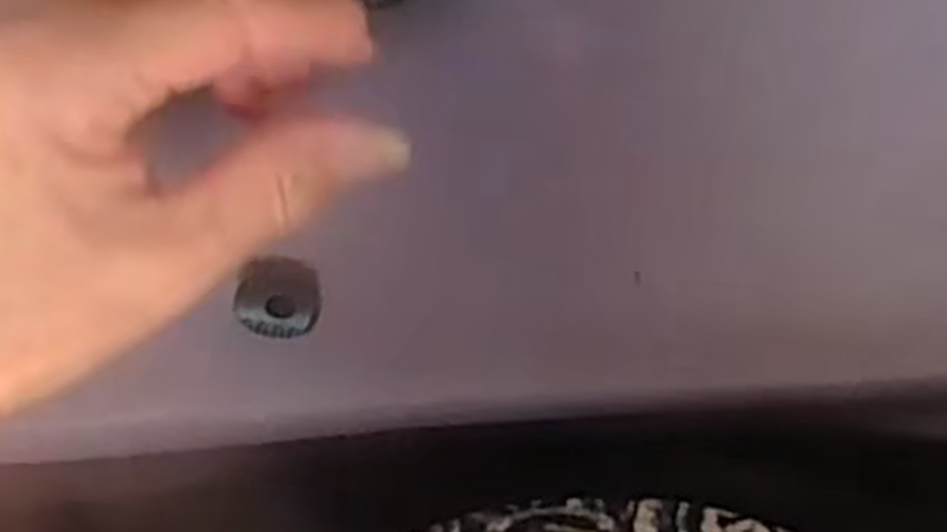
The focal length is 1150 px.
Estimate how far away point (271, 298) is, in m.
0.31
